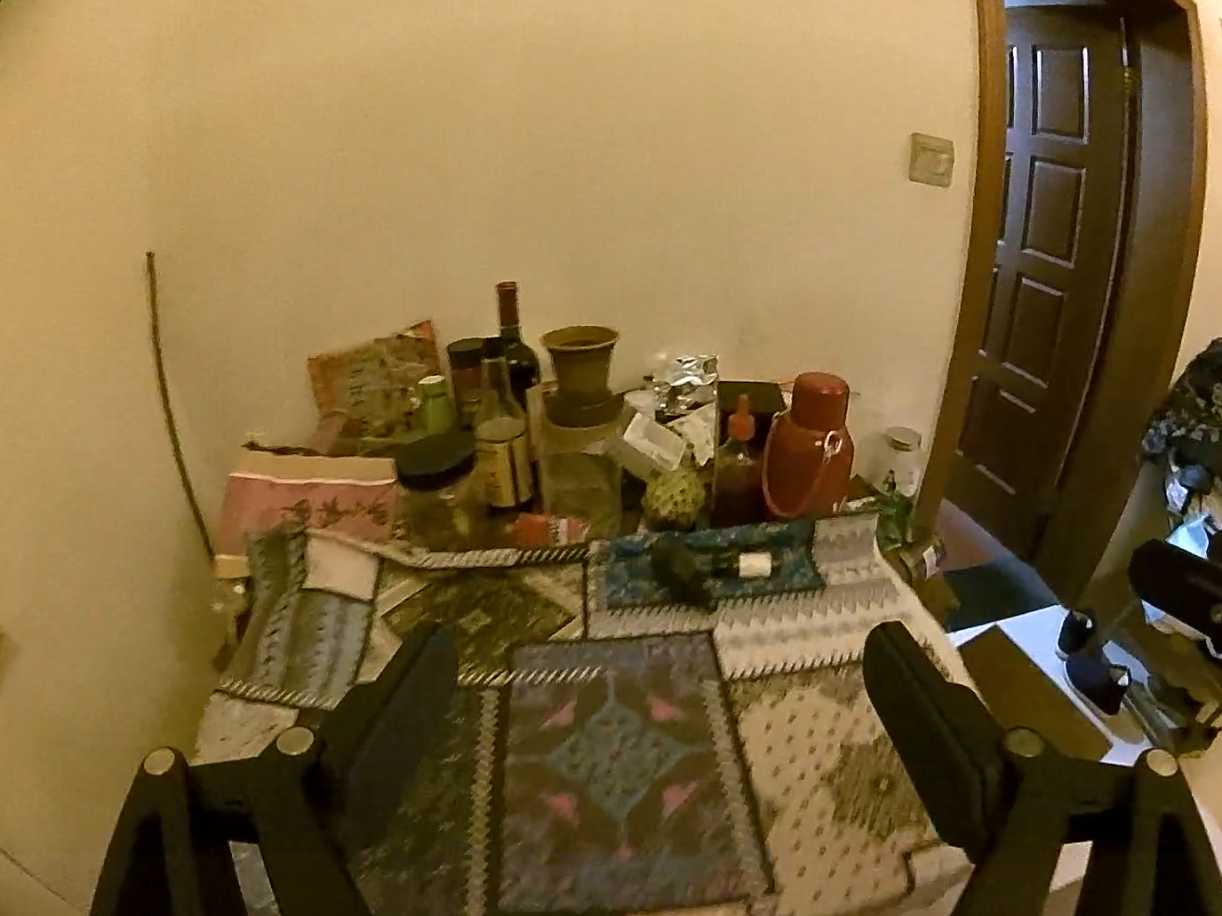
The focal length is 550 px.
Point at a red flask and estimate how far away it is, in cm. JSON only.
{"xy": [808, 450], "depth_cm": 57.3}
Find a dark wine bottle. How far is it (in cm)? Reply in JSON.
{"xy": [515, 339], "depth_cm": 65.4}
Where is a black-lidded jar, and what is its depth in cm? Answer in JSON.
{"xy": [435, 486], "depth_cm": 51.2}
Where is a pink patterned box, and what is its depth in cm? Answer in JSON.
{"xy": [304, 499], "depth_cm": 57.5}
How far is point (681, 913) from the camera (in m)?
0.28
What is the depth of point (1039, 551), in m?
1.55
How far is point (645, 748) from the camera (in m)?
0.41
